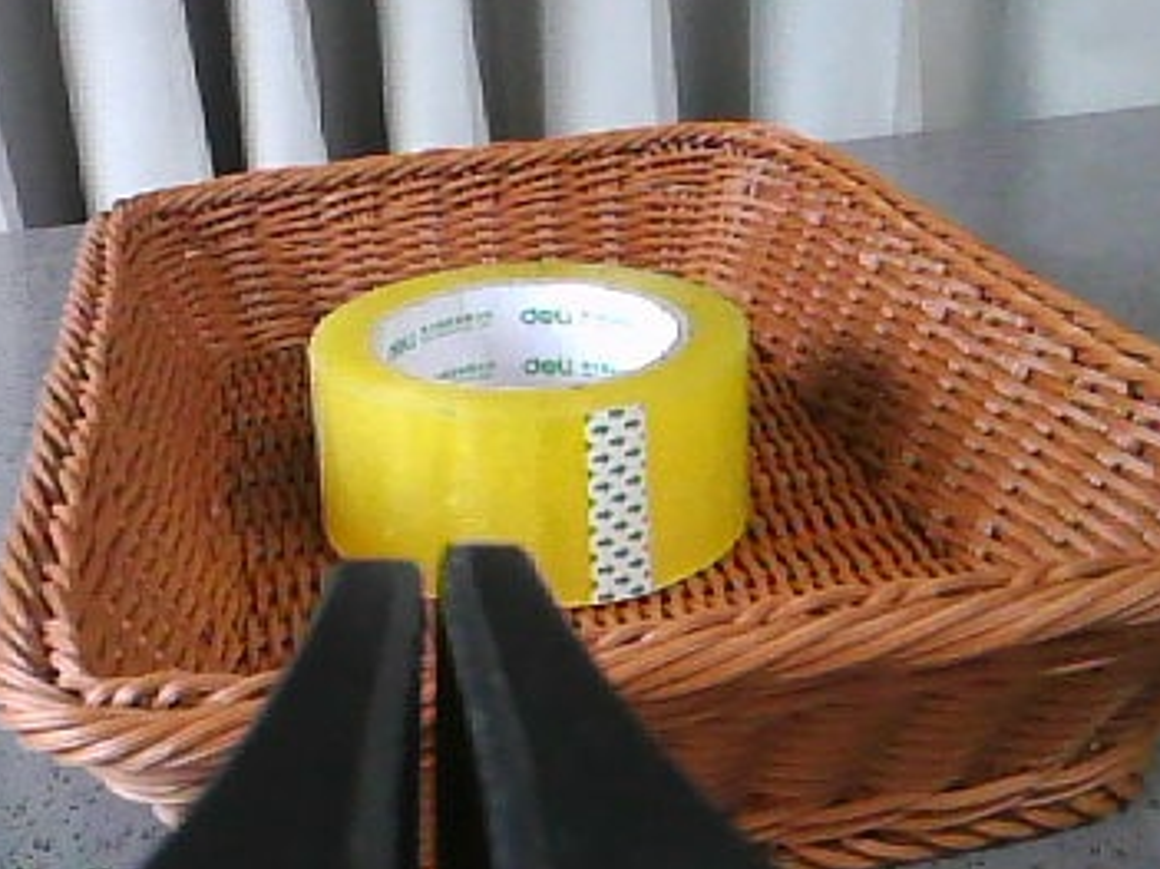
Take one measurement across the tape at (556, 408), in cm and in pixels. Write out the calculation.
Physical size ≈ 10.2 cm
Opposite edges: (318, 432), (745, 432)
Size in pixels = 745 − 318 = 427 px
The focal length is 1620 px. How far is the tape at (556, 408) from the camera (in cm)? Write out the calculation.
Depth = focal length × physical size ÷ size in pixels = 1620 × 10.2 ÷ 427 = 38.7 cm
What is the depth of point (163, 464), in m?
0.403
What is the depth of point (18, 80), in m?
0.775
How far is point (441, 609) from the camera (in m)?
0.108
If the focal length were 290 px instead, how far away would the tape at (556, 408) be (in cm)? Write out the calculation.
Depth = focal length × physical size ÷ size in pixels = 290 × 10.2 ÷ 427 = 6.9 cm
